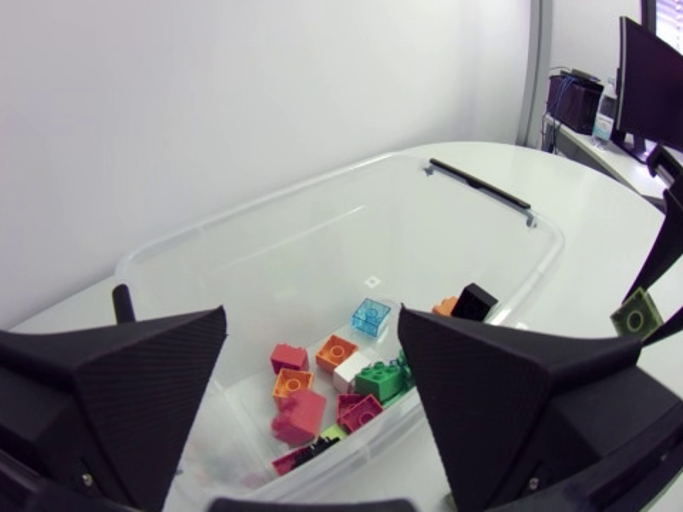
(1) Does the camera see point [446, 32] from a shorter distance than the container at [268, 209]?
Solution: no
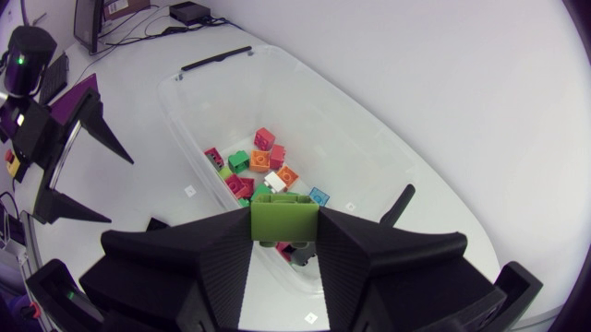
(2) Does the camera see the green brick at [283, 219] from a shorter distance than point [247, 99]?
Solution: yes
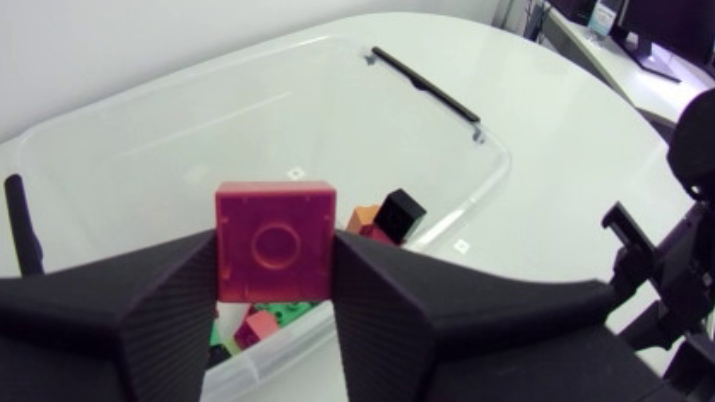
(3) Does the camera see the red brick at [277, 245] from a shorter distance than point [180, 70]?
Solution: yes
